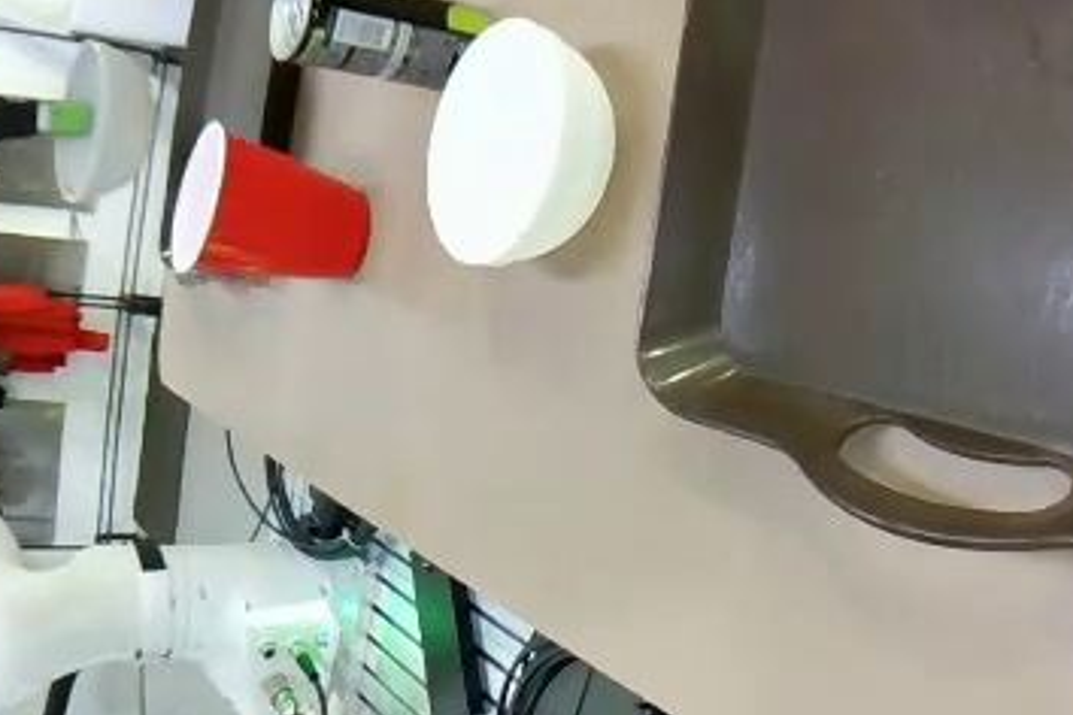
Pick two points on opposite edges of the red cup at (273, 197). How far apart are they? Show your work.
Actual span ~ 7.9 cm
Opposite edges: (265, 276), (278, 153)
Apparent span = sqrt((278 - 265)**2 + (276 - 153)**2) = 124 px
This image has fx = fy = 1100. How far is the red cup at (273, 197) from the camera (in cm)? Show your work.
Distance = focal length * actual span / apparent span = 1100 * 7.9 / 124 = 70.1 cm
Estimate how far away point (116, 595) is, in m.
0.966
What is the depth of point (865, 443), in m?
0.351
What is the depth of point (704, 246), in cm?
41.5
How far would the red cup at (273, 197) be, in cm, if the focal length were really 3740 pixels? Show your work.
Distance = focal length * actual span / apparent span = 3740 * 7.9 / 124 = 238.3 cm
